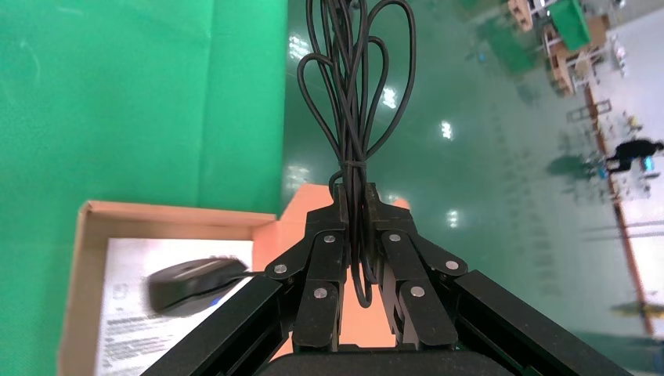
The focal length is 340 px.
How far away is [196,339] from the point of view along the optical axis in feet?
0.250

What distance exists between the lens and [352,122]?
14.4cm

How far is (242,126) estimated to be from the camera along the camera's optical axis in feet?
1.436

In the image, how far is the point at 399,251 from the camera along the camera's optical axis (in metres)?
0.106

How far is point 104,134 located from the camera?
1.082 ft

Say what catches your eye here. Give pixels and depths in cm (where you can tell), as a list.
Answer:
- white sheet (129,313): 30.8 cm
- mouse (192,282)

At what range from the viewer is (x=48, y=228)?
0.933 ft

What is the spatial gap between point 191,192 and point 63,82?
15.3 cm

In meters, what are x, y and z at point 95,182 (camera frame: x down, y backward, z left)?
(-0.008, -0.316, 0.222)

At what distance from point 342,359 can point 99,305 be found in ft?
1.026

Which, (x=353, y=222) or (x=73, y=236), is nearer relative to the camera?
(x=353, y=222)

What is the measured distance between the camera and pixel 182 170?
0.375 m

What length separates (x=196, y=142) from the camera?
0.394m

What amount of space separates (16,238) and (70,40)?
194mm

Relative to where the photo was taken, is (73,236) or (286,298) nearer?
(286,298)

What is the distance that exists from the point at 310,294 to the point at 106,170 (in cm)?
32.0

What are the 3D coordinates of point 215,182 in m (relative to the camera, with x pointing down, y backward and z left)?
(-0.010, -0.397, 0.138)

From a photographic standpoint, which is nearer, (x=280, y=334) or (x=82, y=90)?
(x=280, y=334)
